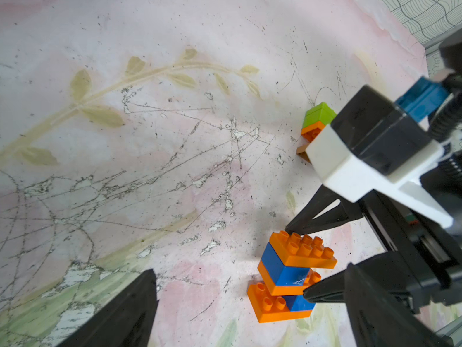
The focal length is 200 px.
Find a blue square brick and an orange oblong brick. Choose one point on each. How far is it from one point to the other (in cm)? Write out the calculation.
Blue square brick: at (286, 275), depth ≈ 17.1 cm
Orange oblong brick: at (276, 290), depth ≈ 17.1 cm
Gap in the image plane ≈ 1.5 cm
Depth gap = 17.1 - 17.1 = 0.0 cm
Total distance = √(gap in the image plane² + depth gap²) = √(1.5² + 0.0²) = 1.5 cm
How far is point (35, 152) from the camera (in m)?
0.138
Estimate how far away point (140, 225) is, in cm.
16.4
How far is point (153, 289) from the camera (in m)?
0.092
